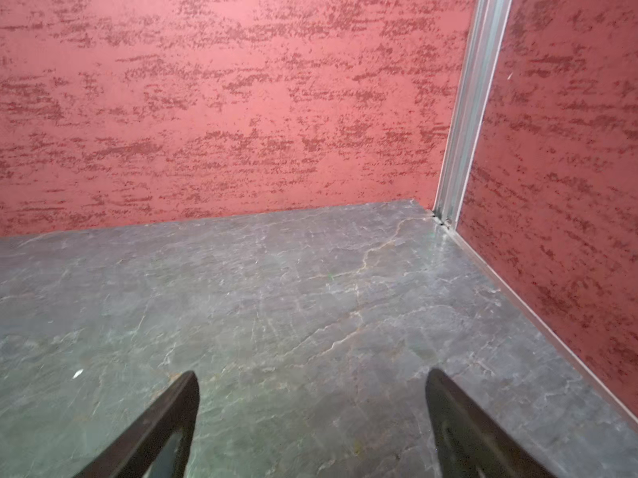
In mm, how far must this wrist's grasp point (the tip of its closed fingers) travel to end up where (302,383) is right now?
156

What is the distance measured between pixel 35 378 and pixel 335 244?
1.143ft

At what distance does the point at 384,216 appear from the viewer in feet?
1.537

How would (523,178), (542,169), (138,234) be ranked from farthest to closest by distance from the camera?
(138,234)
(523,178)
(542,169)

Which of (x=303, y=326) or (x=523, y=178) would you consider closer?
(x=303, y=326)

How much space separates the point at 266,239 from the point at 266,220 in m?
0.057

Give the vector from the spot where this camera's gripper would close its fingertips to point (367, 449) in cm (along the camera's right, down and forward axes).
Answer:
(3.6, 9.1, 10.0)

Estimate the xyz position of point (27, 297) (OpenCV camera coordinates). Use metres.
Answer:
(-0.367, 0.069, 0.327)

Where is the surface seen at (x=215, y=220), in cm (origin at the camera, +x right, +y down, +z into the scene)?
(-18.6, -3.1, 47.3)

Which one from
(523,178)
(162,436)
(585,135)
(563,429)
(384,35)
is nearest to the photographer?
(162,436)

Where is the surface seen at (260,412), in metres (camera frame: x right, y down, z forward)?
(-0.047, 0.130, 0.217)

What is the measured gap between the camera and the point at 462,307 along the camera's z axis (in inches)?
11.80

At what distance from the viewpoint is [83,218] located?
18.43 inches

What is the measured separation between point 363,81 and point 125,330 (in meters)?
0.434

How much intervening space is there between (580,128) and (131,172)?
59.9 cm

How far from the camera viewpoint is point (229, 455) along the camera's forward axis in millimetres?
194

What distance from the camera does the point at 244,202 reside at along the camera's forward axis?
0.481 metres

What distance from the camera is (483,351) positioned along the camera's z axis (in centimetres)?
25.6

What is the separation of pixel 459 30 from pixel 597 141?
23.8cm

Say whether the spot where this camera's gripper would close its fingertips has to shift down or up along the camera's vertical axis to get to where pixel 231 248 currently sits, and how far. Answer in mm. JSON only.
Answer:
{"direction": "up", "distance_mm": 36}

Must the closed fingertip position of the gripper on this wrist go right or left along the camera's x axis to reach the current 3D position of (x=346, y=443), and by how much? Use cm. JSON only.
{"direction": "right", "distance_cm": 2.2}

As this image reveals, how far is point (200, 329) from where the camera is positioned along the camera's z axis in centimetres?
28.5

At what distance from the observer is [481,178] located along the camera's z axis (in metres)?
0.434

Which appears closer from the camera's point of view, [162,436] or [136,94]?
[162,436]

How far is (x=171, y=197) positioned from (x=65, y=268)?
17.3 cm

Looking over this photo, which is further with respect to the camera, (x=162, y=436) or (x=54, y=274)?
(x=54, y=274)

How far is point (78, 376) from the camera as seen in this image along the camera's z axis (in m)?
0.243
